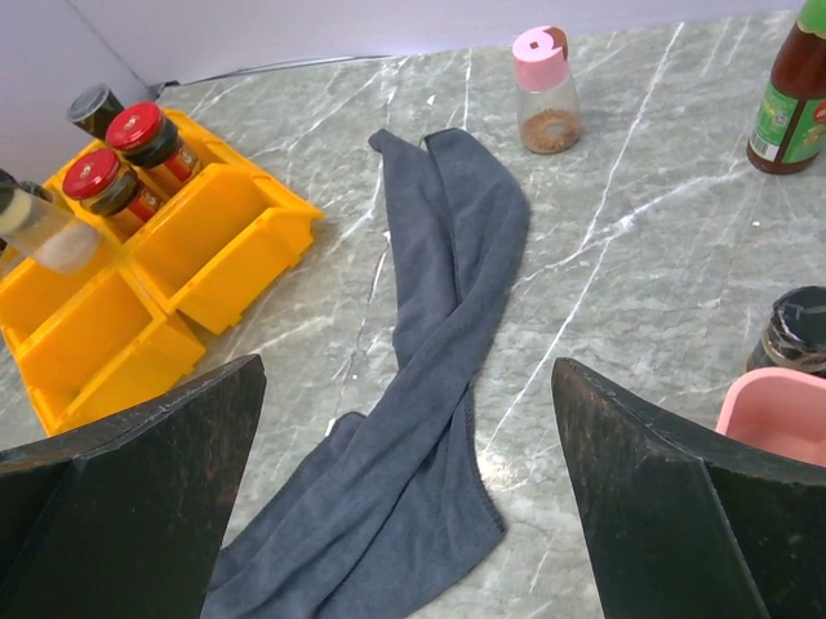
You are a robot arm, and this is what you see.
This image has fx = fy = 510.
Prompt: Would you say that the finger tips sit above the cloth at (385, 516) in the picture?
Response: yes

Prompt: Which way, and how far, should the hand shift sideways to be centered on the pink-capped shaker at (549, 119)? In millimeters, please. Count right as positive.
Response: 124

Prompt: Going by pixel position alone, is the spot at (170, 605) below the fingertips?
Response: yes

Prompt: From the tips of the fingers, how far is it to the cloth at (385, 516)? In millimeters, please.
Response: 279

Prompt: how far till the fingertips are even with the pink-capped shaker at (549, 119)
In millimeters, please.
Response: 369

